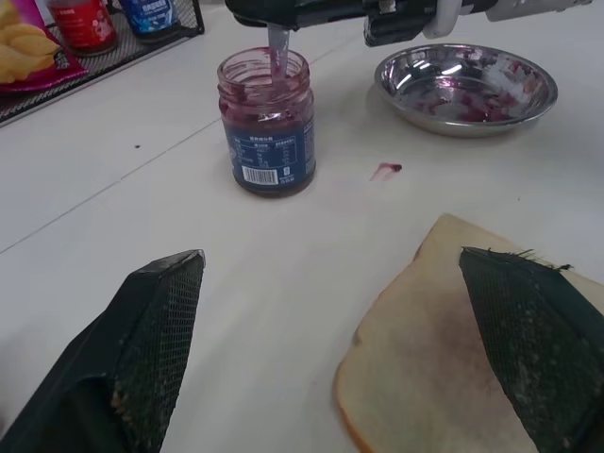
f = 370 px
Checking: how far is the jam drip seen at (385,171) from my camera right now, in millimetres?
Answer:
271 mm
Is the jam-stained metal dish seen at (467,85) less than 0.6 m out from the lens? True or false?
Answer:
True
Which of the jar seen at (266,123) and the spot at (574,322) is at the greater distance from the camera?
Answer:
The jar seen at (266,123)
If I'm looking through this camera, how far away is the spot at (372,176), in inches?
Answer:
10.6 in
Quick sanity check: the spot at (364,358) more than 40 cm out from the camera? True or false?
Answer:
False
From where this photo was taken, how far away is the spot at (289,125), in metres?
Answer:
0.215 m
